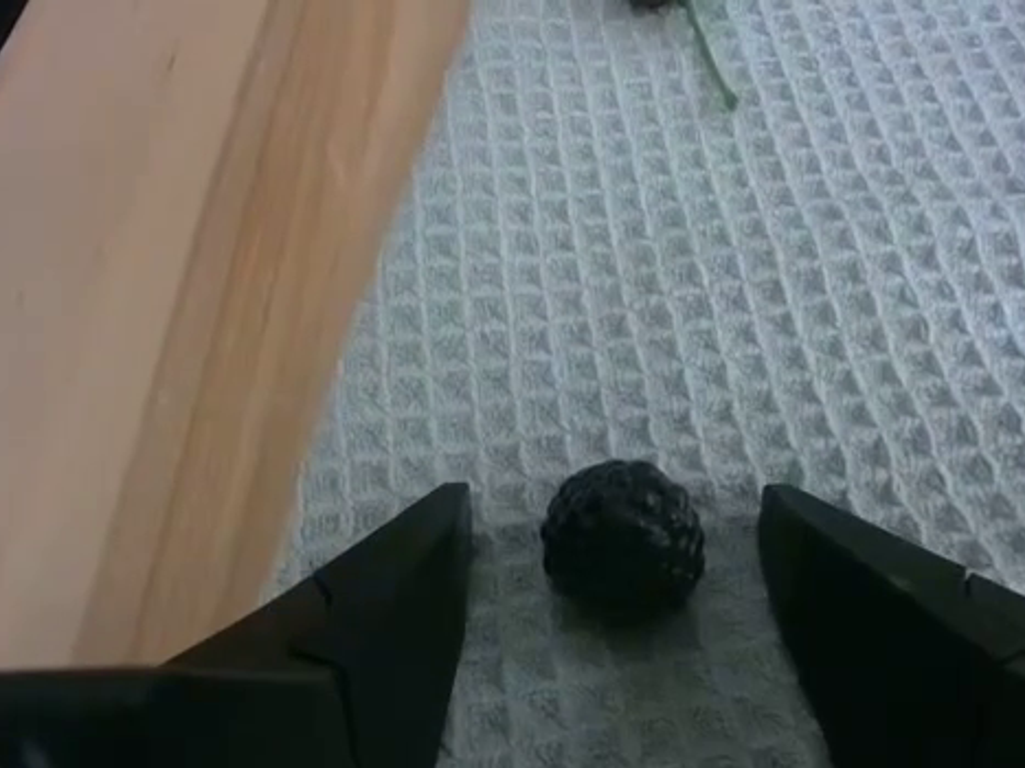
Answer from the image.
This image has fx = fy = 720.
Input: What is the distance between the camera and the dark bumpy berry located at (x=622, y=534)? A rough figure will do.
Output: ~9 cm
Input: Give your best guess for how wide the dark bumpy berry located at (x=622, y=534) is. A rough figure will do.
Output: ~2 cm
